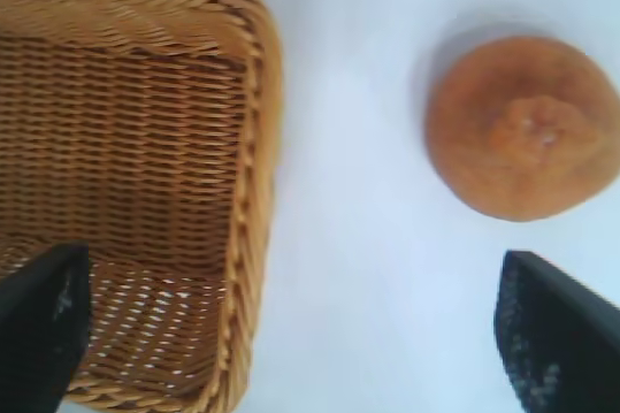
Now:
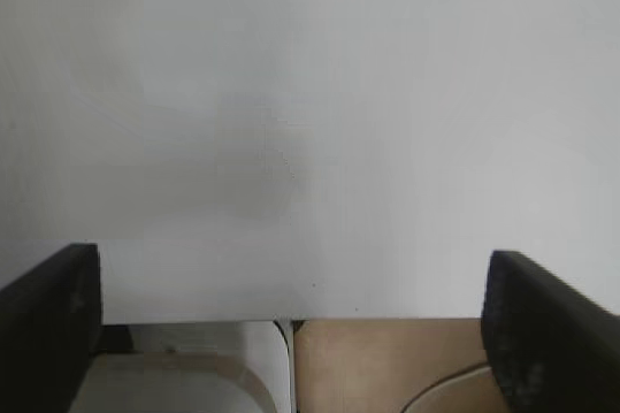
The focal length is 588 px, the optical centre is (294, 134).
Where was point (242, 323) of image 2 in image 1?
out of view
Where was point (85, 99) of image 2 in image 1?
out of view
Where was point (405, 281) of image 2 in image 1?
out of view
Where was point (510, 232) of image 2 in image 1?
out of view
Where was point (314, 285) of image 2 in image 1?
out of view
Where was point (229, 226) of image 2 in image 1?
out of view
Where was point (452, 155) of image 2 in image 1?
out of view
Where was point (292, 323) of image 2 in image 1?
out of view
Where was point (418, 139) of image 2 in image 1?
out of view
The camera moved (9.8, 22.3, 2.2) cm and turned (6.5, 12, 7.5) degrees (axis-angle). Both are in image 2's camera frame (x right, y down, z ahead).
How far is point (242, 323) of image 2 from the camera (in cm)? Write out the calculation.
Match in image 1: out of view, so can't triangulate
Depth by eye ≈ 27.5 cm
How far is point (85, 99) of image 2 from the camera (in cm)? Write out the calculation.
Match in image 1: out of view, so can't triangulate
Depth by eye ≈ 27.6 cm
